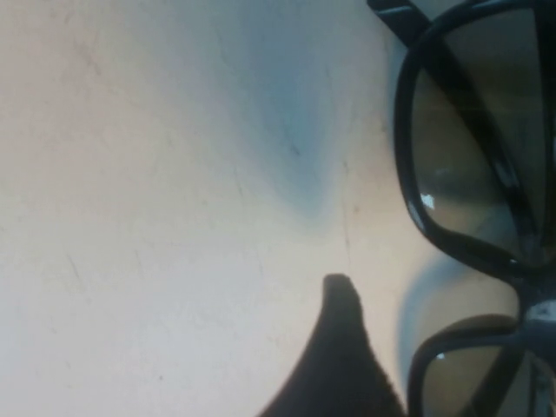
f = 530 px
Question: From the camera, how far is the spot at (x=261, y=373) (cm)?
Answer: Around 17.4 cm

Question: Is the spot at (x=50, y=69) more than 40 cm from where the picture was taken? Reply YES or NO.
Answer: NO

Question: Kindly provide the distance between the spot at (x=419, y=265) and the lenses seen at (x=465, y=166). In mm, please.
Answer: Around 32 mm

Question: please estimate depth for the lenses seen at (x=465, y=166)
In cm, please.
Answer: Around 14.7 cm

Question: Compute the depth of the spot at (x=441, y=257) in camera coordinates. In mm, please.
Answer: Around 157 mm

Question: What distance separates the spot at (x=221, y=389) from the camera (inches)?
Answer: Around 7.0 in

